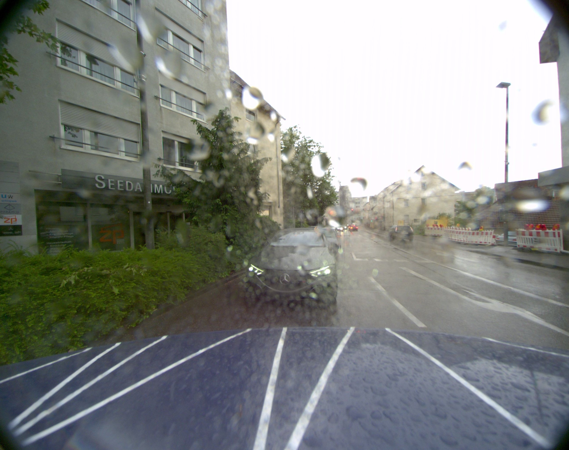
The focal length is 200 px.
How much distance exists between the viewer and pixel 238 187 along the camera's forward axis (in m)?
7.04

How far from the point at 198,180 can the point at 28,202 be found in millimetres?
5416

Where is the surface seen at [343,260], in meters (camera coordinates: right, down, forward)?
(2.77, 1.57, 9.61)

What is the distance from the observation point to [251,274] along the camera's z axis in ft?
12.9

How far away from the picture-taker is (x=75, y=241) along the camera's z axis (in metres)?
8.63

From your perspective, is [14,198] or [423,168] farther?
[423,168]

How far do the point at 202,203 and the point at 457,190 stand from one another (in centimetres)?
4384

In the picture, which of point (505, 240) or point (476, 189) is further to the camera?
point (476, 189)

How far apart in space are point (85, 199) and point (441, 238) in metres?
27.3

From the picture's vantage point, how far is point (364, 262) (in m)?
9.01

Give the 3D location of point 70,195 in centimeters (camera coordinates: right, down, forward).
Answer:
(-717, -106, 665)

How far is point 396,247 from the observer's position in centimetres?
1422

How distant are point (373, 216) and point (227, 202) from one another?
67371 mm

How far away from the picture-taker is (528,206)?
24629mm

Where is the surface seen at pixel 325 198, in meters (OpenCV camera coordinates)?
(5.88, -4.25, 29.40)

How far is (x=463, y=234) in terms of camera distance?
53.2ft

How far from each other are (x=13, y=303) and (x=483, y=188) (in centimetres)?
9800

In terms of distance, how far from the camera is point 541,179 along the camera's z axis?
9389mm

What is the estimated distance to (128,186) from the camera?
7.52m

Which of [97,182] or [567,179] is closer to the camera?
[97,182]

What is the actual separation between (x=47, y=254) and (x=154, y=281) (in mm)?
8324

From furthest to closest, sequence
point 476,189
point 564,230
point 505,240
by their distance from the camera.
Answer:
point 476,189 > point 505,240 > point 564,230

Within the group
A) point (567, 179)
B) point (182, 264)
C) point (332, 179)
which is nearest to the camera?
point (182, 264)
